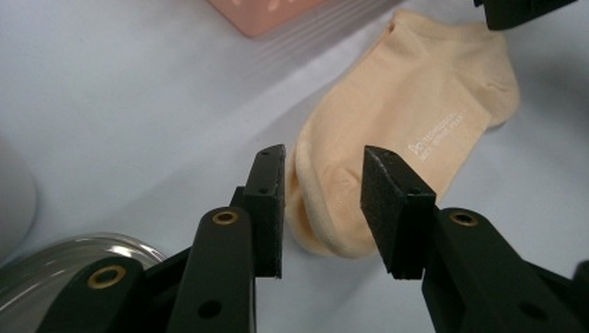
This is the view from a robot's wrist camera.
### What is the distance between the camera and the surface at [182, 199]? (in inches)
5.1

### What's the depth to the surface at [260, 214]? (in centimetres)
7.6

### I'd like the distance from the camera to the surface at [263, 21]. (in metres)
0.166

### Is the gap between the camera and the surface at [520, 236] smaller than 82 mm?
no

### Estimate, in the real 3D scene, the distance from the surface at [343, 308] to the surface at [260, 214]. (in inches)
3.0

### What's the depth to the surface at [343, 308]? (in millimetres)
126

